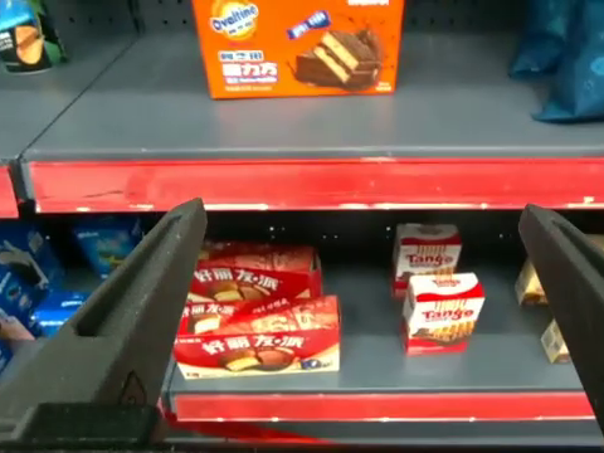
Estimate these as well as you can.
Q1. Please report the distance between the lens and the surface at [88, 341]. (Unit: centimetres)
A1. Approx. 7.7 centimeters.

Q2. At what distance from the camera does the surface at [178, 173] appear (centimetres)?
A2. Approx. 32.1 centimeters.

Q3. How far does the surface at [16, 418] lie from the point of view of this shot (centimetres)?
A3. Approx. 6.4 centimeters.

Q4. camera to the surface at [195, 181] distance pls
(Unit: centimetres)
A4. Approx. 32.2 centimeters.

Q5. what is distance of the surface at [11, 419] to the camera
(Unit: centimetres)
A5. Approx. 6.4 centimeters.

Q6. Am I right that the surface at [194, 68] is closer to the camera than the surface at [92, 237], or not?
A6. Yep.

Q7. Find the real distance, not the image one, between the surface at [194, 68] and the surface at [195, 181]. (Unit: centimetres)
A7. Approx. 18.6 centimeters.

